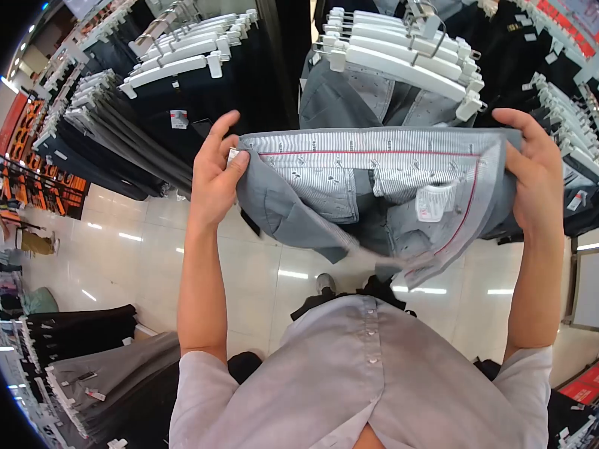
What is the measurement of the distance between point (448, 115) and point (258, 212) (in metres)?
0.425

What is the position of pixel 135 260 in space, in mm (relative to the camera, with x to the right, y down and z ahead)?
(-1523, 327, 1714)

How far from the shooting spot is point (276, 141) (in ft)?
0.824

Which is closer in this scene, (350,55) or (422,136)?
(422,136)

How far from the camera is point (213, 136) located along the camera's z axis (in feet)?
0.776

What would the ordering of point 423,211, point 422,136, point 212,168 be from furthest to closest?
point 212,168, point 423,211, point 422,136

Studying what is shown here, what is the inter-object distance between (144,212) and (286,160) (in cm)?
188.9

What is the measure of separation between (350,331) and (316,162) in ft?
0.868

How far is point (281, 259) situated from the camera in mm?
1451

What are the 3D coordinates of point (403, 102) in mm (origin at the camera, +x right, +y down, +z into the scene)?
(203, -247, 382)

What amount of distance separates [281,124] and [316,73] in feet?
1.450

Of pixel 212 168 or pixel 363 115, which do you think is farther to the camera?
pixel 363 115

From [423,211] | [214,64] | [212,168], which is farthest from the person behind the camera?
[214,64]

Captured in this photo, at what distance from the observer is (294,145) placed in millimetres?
245

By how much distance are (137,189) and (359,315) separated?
1.679 m

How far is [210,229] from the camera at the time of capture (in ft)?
0.903

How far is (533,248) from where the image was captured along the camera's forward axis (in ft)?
0.466

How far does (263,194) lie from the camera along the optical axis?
0.296 meters

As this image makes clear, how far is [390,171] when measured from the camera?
0.691 feet

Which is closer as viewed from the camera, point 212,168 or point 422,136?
point 422,136

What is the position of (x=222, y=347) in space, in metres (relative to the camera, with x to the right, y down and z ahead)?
(-0.132, 0.201, 0.325)

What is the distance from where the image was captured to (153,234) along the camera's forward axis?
5.136ft

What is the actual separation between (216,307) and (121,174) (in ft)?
4.403
